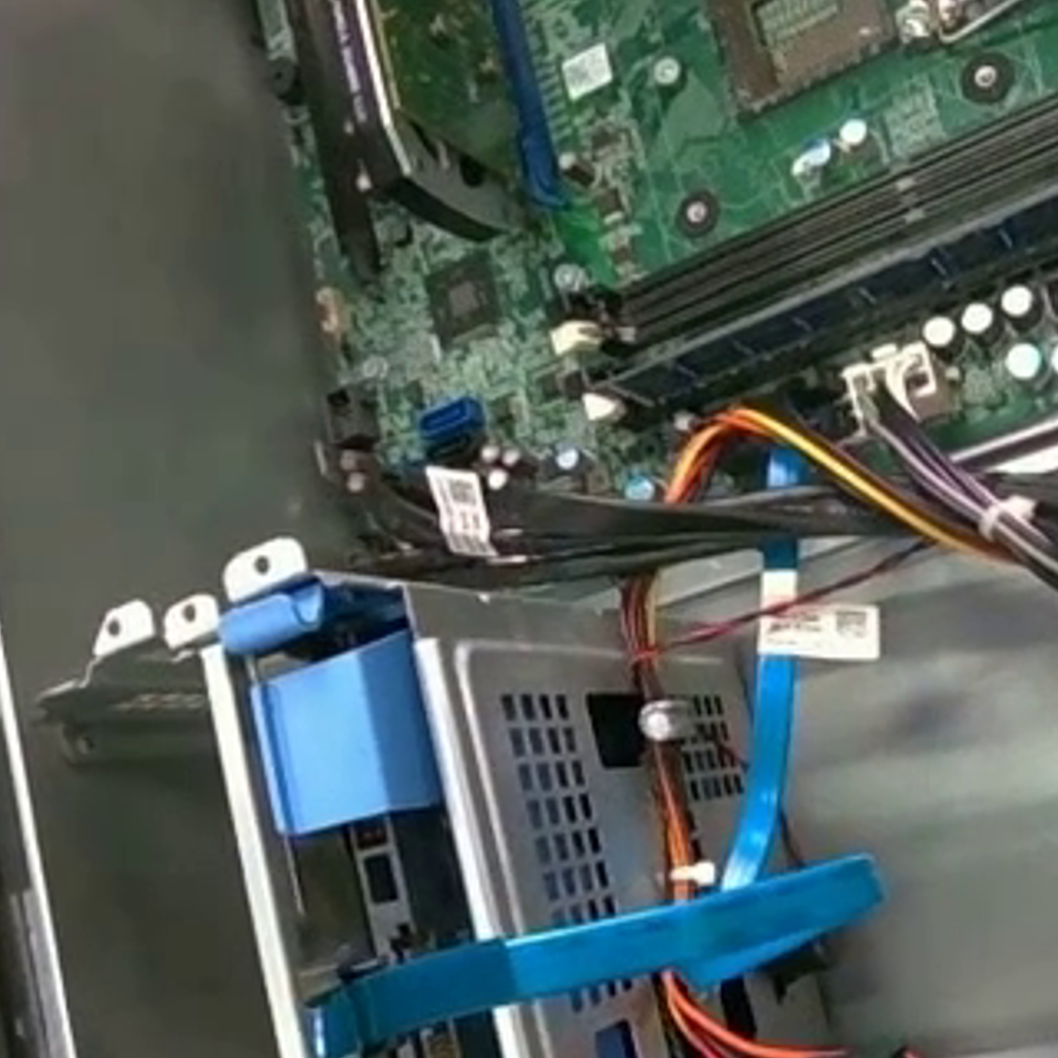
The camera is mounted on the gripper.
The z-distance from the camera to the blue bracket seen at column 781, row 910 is 6.7 inches.
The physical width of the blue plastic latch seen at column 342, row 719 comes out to 1.1 inches.
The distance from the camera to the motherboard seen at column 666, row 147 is 13.5 inches.
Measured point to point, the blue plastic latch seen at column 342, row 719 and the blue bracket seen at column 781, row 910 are 3.2 inches apart.
